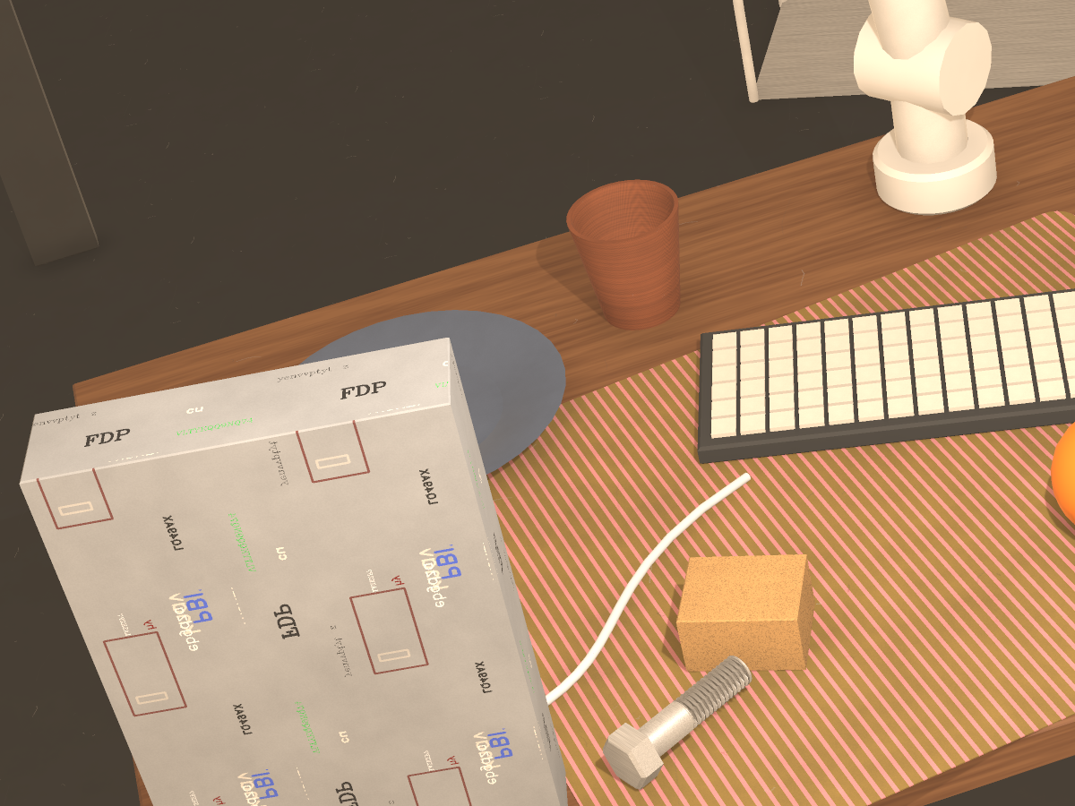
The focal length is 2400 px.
Question: Please compute the straight-line distance between the keyboard located at (888, 377) and the box located at (746, 612).
a: 41 centimetres
b: 26 centimetres
c: 106 centimetres
d: 66 centimetres
Answer: b

Question: Depth of the box located at (746, 612) from the viewer?
a: 137 centimetres
b: 427 centimetres
c: 242 centimetres
Answer: a

Question: Find the real distance, not the image one, between the bolt located at (672, 724) and the cup located at (630, 251).
a: 84 centimetres
b: 169 centimetres
c: 41 centimetres
Answer: c

